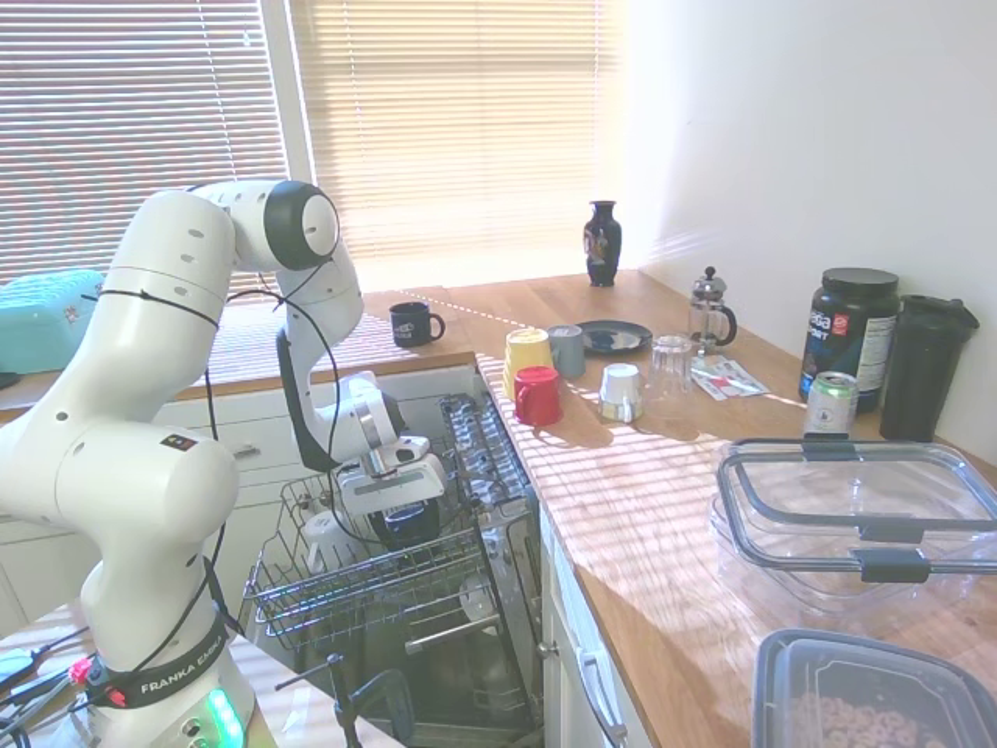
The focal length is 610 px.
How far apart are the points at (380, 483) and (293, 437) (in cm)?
21.4
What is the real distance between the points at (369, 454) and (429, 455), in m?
0.105
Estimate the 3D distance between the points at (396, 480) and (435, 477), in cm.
7.7
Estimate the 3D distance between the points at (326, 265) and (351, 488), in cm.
47.6
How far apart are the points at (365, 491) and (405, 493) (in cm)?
7.9
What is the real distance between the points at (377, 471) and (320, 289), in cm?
39.9
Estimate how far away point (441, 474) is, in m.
1.107
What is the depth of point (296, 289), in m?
0.821
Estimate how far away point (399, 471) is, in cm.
109.9
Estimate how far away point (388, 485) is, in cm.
111.2
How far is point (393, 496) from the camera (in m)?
1.114
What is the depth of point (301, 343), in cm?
86.9
